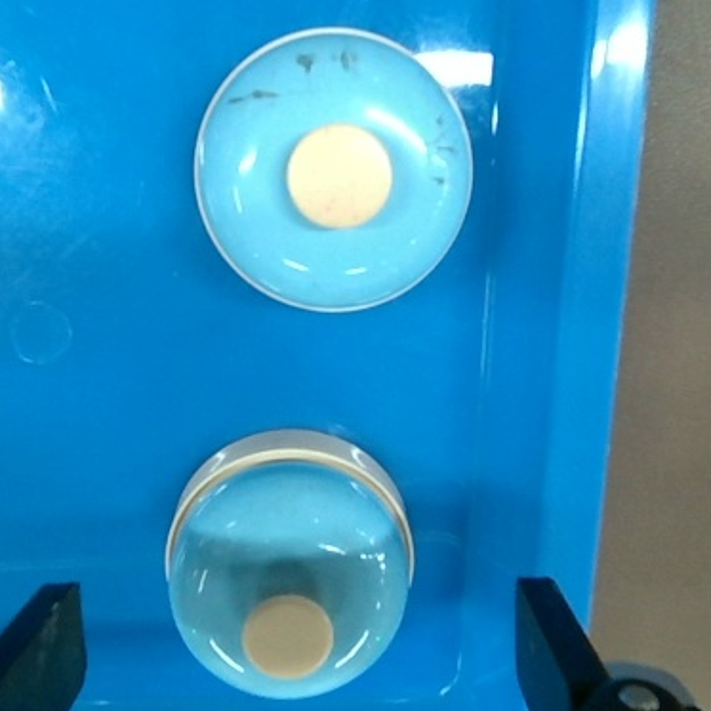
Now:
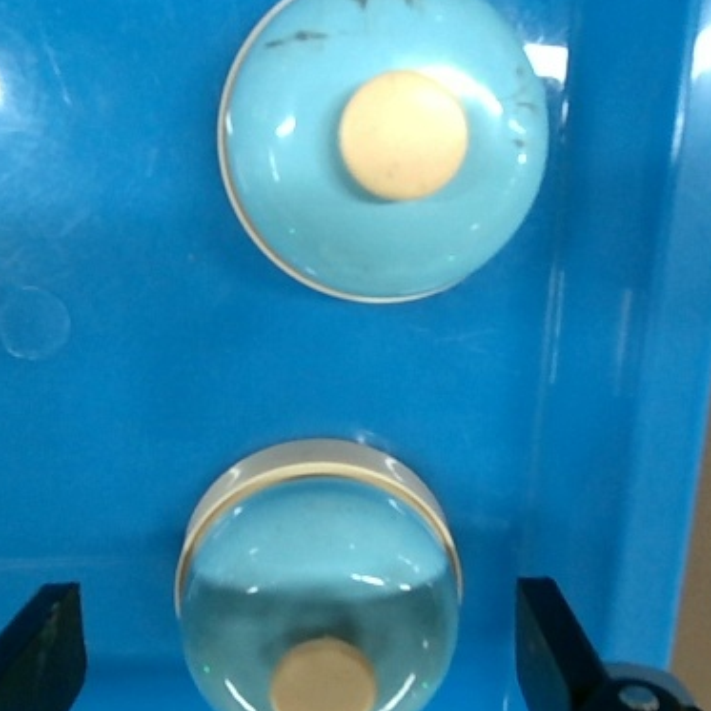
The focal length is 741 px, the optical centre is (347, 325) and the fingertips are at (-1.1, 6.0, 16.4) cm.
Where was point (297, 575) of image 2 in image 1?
[267, 544]
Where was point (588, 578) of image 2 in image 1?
[522, 547]
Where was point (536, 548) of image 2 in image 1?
[480, 521]
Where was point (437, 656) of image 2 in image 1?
[389, 613]
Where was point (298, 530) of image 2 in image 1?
[268, 506]
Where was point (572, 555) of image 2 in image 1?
[510, 527]
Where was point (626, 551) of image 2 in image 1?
[548, 522]
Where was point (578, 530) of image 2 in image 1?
[514, 505]
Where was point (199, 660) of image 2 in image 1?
[185, 616]
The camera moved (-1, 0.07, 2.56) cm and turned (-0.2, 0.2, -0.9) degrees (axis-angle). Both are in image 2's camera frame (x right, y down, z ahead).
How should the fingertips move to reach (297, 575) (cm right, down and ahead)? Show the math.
In image 1: (267, 544)
Lens distortion: small
Corrected for the turn = (267, 544) rotated by (0.2, -0.2, 0.9) degrees = (261, 540)
Shift in x = 261 − 297 = -36 px
Pixels from centre = 261 − 347 = -86 px
Depth = (focal length × move right − pixels from centre × move ahead) / shift = (741 × (-1) − (-86) × 2.56) / (-36) = (-741 − (-220.16)) / (-36) = -520.84 / (-36) = 14.5 cm
Right of the camera = (x − centre x) × depth / focal length = (297 − 347) × 14.5 / 741 = -1.0 cm
Down from the camera = (y − centre y) × depth / focal length = (575 − 325) × 14.5 / 741 = 4.9 cm
From the fingertips = (right, down, depth) − fingertips = (-1.0, 4.9, 14.5) − (-1.1, 6.0, 16.4) = (0.1, -1.1, -1.9) cm
Between the fingers? maybe
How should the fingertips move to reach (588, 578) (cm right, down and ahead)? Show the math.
In image 1: (522, 547)
Lens distortion: small
Corrected for the turn = (522, 547) rotated by (0.2, -0.2, 0.9) degrees = (516, 547)
Shift in x = 516 − 588 = -72 px
Pixels from centre = 516 − 347 = 169 px
Depth = (focal length × move right − pixels from centre × move ahead) / shift = (741 × (-1) − 169 × 2.56) / (-72) = (-741 − 432.64) / (-72) = -1173.64 / (-72) = 16.3 cm
Right of the camera = (x − centre x) × depth / focal length = (588 − 347) × 16.3 / 741 = 5.3 cm
Down from the camera = (y − centre y) × depth / focal length = (578 − 325) × 16.3 / 741 = 5.6 cm
From the fingertips = (right, down, depth) − fingertips = (5.3, 5.6, 16.3) − (-1.1, 6.0, 16.4) = (6.4, -0.4, -0.1) cm
Between the fingers? no
